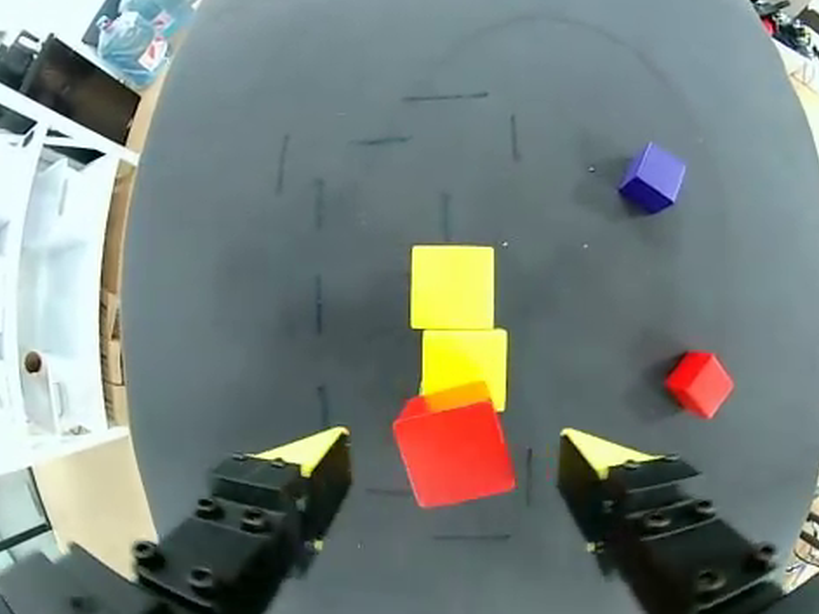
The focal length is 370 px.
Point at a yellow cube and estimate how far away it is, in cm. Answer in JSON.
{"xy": [452, 277], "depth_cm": 13.1}
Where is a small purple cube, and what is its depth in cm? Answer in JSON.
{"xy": [652, 181], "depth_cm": 18.6}
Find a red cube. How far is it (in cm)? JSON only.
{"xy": [456, 456], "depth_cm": 10.0}
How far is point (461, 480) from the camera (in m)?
0.100
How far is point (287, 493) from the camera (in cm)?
6.6
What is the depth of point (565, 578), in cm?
20.2
